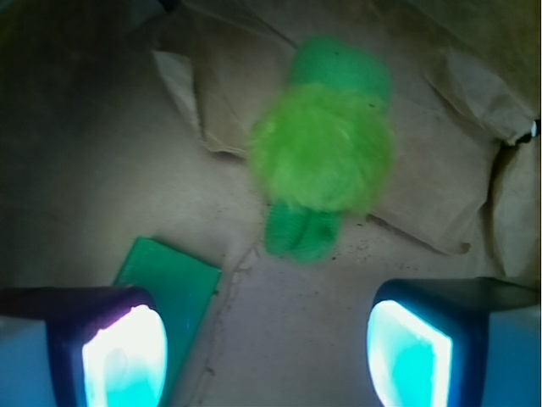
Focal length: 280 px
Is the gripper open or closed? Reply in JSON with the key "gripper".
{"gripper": "open"}
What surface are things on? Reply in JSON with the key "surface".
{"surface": "brown, paper- or cardboard-like surface"}
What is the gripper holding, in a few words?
Nothing
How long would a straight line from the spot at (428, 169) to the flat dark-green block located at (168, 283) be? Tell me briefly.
11.2 centimetres or so.
